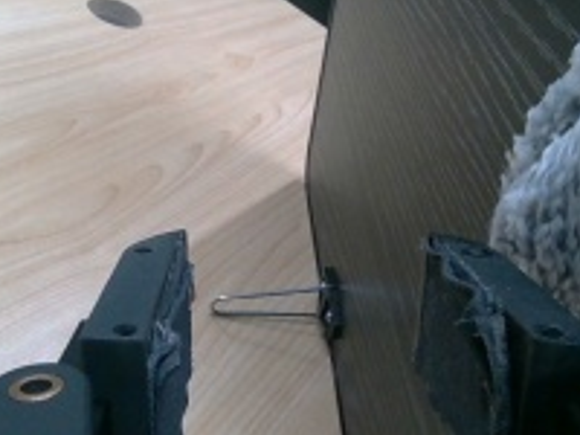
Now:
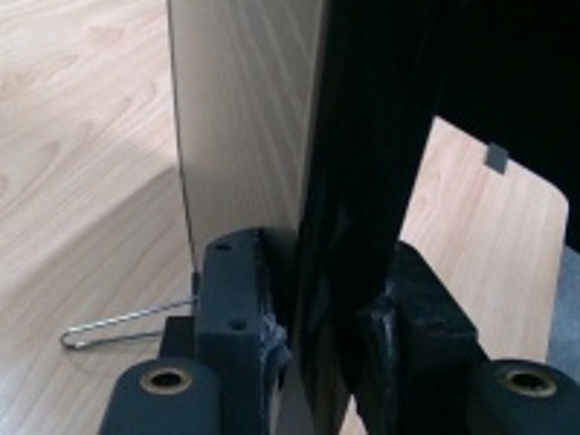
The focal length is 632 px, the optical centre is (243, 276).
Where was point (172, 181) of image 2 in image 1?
[297, 191]
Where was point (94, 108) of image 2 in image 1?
[231, 120]
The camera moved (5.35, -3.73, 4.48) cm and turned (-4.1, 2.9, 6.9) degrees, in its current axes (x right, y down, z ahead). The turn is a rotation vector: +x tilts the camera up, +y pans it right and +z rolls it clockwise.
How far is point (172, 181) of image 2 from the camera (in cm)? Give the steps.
Same point in image 1: (297, 191)
Lens distortion: small
Without the rotation = (297, 191) rotated by (4.1, -2.9, -6.9) degrees = (252, 141)
Disparity in x = 252 - 172 = 80 px
Pixels from centre = 252 - 243 = 9 px
Depth = (focal length * move right - pixels from centre * move ahead) / disparity = (632 * 5.35 - 9 * 4.48) / 80 = (3381.2 - 40.32) / 80 = 3340.88 / 80 = 41.8 cm
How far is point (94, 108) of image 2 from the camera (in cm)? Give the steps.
Same point in image 1: (231, 120)
Lens distortion: small
Without the rotation = (231, 120) rotated by (4.1, -2.9, -6.9) degrees = (177, 75)
Disparity in x = 177 - 94 = 83 px
Pixels from centre = 177 - 243 = -66 px
Depth = (focal length * move right - pixels from centre * move ahead) / disparity = (632 * 5.35 - (-66) * 4.48) / 83 = (3381.2 - (-295.68)) / 83 = 3676.88 / 83 = 44.3 cm
